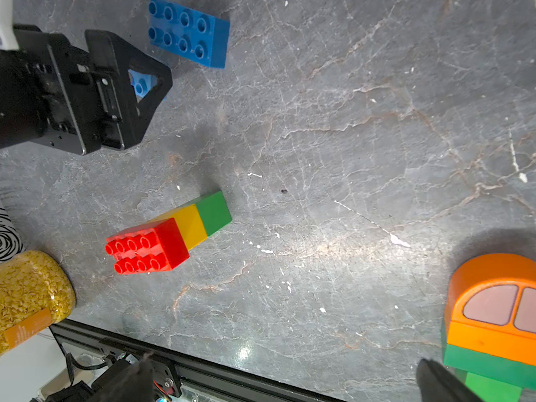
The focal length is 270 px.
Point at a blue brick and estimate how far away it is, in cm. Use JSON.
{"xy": [185, 31], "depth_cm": 21.1}
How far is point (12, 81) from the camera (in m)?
0.15
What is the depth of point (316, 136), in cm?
21.6
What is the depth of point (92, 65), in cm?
17.5
